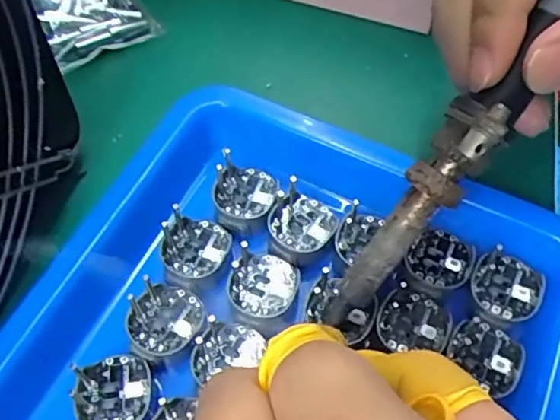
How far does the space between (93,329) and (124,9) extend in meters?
0.166

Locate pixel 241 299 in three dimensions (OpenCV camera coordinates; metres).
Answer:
(-0.014, 0.033, 0.220)

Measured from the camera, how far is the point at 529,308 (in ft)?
0.711

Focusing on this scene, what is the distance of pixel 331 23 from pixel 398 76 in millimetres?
46

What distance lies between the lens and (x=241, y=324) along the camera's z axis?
214mm

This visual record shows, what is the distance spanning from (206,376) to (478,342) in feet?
0.318

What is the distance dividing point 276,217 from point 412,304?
62 mm

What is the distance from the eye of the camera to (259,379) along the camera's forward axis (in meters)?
0.143

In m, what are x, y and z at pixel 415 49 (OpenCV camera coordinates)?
(0.067, -0.079, 0.293)

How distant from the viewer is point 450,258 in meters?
0.227

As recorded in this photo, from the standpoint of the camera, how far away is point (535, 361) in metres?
0.203

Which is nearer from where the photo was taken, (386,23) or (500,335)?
(500,335)

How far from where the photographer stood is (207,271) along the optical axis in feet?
0.736

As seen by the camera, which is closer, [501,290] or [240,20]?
[501,290]

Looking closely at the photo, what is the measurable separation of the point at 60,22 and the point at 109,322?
0.155 metres

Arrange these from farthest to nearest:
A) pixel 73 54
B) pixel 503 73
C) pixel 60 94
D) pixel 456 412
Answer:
pixel 73 54 > pixel 60 94 > pixel 503 73 > pixel 456 412

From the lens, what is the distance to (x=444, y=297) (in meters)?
0.219

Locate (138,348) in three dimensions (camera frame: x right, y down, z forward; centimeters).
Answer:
(-5.0, 4.9, 20.9)

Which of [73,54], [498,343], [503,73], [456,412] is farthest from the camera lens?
[73,54]

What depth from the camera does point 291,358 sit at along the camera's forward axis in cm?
13.8

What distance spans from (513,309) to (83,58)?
0.224 m

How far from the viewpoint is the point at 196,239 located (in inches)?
9.12

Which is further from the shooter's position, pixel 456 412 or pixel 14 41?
pixel 14 41
